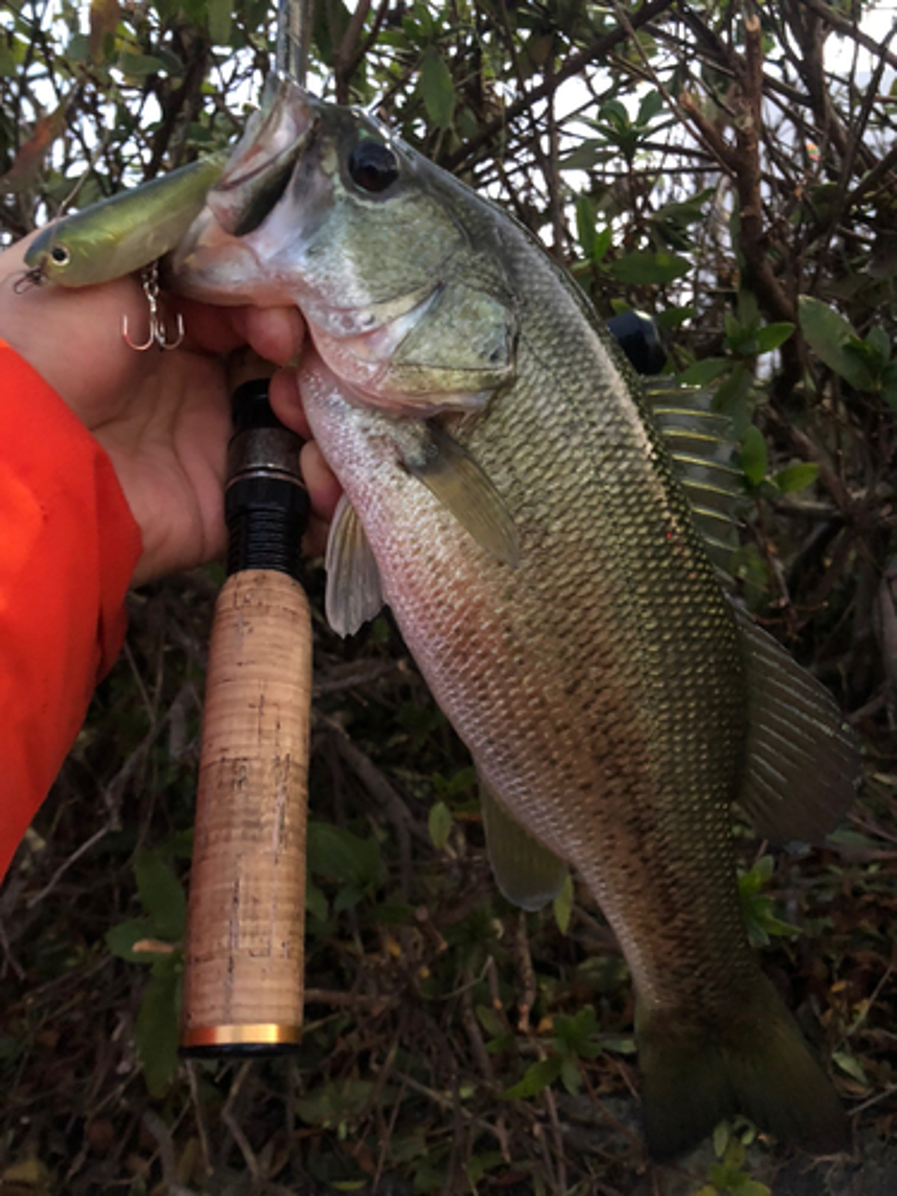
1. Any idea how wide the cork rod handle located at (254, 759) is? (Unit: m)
0.026 meters
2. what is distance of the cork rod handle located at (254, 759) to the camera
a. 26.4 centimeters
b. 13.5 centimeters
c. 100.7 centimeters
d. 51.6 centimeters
a.
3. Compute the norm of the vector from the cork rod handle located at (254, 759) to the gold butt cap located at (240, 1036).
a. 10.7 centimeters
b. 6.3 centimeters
b.
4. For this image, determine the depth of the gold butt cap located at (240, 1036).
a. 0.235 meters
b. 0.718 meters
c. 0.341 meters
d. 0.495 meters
a.
